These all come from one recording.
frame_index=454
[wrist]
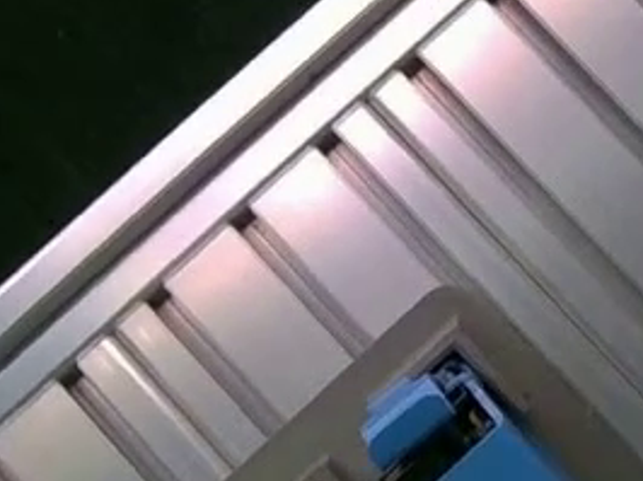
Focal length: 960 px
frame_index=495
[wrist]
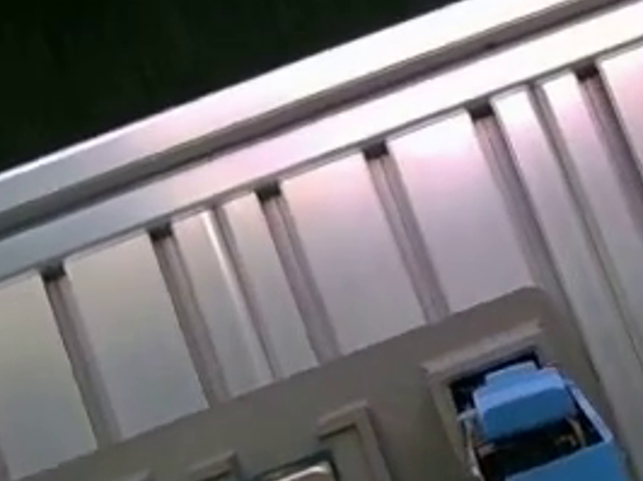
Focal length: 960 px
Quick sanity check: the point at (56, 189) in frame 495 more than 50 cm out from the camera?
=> nope
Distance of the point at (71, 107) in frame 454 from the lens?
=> Its depth is about 119.0 cm.
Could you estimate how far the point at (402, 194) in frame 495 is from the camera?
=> 33.5 cm, roughly.
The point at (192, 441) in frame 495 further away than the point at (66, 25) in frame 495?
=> nope
